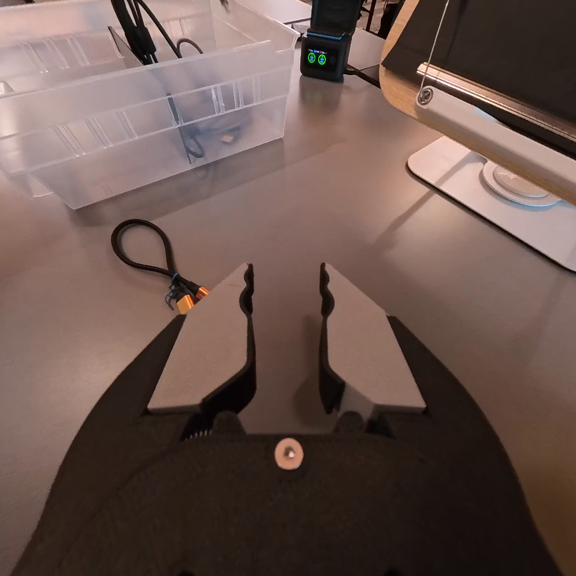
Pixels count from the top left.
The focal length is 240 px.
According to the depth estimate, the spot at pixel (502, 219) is 10.2 inches from the camera.
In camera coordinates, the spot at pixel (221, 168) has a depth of 11.6 inches.
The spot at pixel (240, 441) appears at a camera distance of 2.0 inches.
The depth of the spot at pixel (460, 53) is 7.7 inches.
